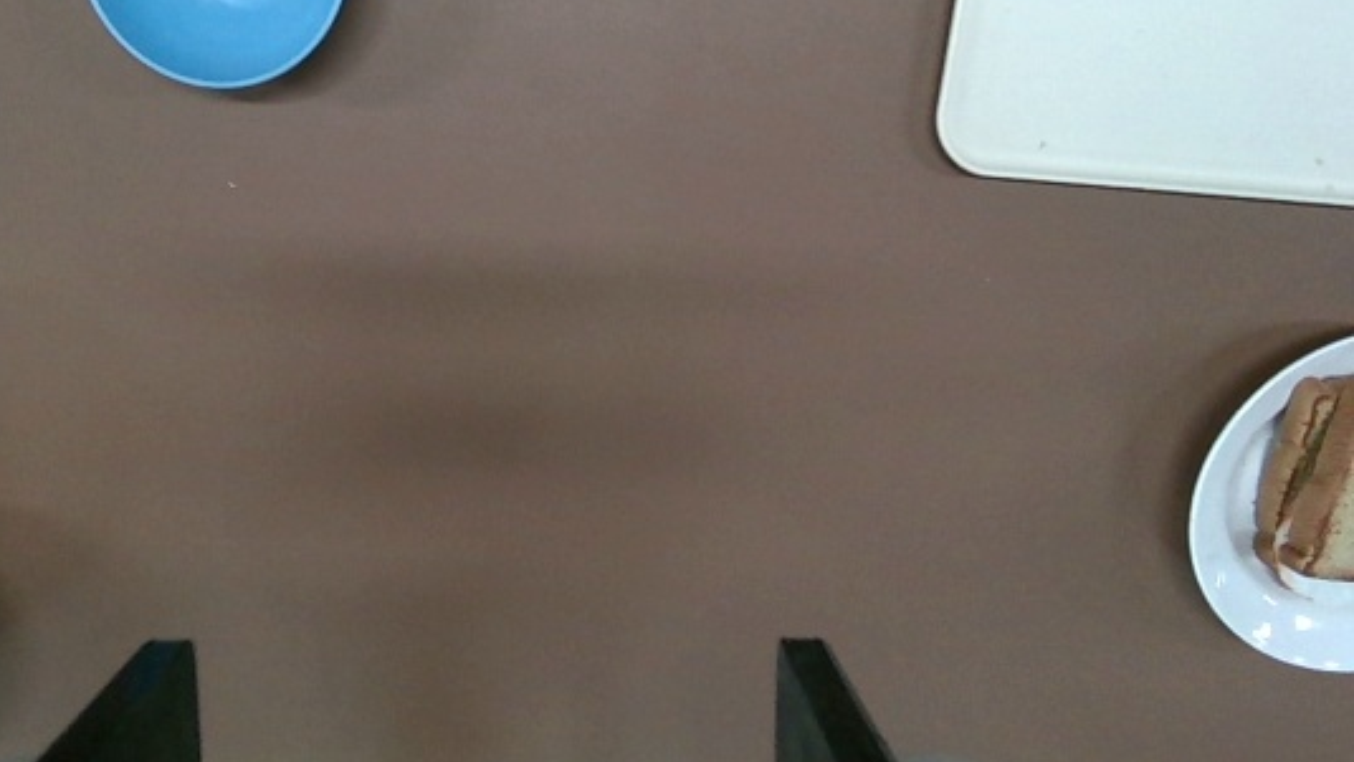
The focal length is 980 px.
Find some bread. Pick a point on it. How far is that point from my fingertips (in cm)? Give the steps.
Where the fingertips would meet: pixel (490, 660), depth: about 16.4 cm
Bread: pixel (1307, 494), depth: about 56.3 cm
Forward = object depth - fingertip depth = 56.3 - 16.4 = 39.9 cm
Right of the fingertips: about 44.8 cm
Down from the fingertips: about 5.7 cm
Straight-line distance = sqrt(forward^2 + right^2 + down^2) = sqrt(39.9^2 + 44.8^2 + 5.7^2) = 60.3 cm
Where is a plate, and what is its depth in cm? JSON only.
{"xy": [1279, 621], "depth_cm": 60.5}
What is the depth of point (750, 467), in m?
0.604
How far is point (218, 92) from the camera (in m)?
0.552
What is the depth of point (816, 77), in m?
0.548
